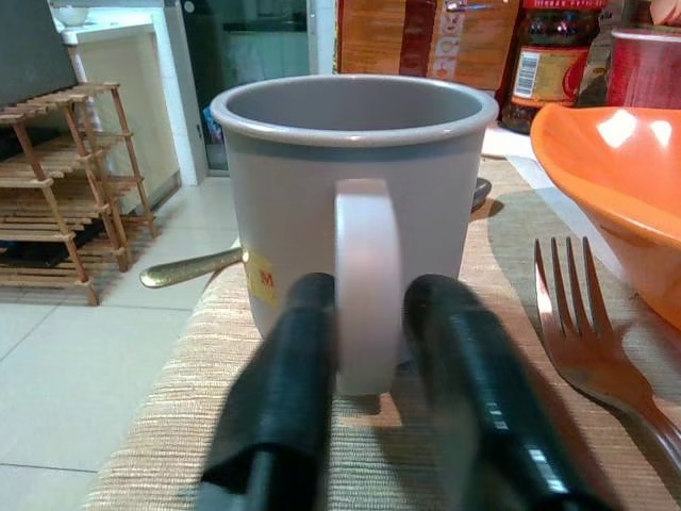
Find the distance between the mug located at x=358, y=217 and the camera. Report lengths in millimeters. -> 97 millimeters
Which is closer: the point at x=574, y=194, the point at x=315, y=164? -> The point at x=315, y=164
